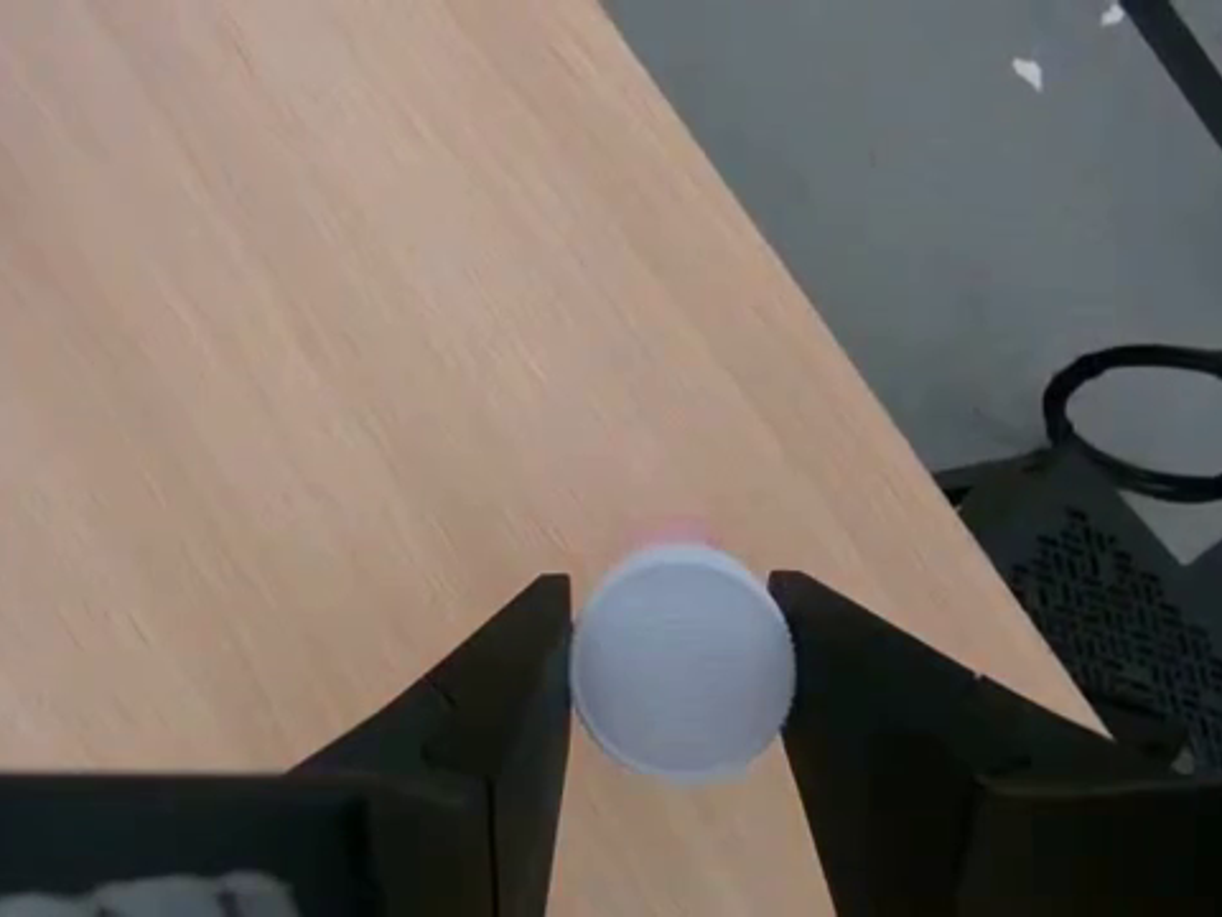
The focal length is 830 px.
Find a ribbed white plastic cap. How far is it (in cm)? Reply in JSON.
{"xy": [681, 640], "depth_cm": 9.3}
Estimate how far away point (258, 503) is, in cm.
16.6
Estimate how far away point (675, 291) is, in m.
0.175
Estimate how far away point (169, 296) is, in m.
0.169
